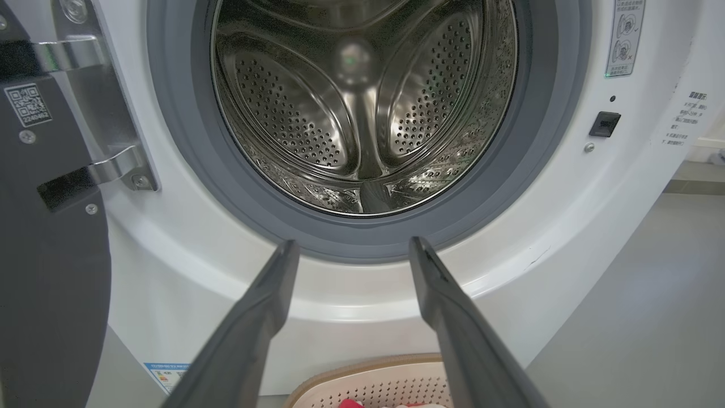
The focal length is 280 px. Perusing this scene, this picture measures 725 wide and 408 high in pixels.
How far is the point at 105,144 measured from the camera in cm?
18.4

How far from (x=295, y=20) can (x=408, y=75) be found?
0.645 ft

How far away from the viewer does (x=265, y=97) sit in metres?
0.457

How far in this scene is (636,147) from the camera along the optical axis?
22.8 centimetres

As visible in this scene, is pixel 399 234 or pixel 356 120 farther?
pixel 356 120

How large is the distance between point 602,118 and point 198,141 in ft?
1.059

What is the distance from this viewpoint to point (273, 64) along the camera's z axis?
1.437 ft

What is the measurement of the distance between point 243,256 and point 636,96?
1.215ft

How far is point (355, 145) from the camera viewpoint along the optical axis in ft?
1.792

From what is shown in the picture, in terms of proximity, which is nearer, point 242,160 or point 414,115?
point 242,160

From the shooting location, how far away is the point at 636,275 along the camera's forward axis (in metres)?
0.688

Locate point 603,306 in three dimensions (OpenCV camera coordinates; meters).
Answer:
(0.543, 0.245, 0.601)

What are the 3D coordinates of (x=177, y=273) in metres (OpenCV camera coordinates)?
(-0.169, 0.070, 0.249)

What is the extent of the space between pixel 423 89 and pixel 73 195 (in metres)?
0.461

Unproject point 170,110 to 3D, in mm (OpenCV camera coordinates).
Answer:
(-134, -61, 189)

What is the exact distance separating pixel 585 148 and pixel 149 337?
485 mm

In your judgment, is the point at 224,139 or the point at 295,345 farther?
the point at 295,345

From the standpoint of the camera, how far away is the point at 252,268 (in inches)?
10.99

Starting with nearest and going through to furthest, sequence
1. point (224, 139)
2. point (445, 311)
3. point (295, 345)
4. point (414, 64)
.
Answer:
point (445, 311) < point (224, 139) < point (295, 345) < point (414, 64)

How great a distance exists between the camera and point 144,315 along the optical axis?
27.9 centimetres

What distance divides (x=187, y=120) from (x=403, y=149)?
15.78 inches

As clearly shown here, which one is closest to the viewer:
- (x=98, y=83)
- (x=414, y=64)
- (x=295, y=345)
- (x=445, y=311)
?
(x=445, y=311)

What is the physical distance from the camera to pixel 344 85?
0.487 metres
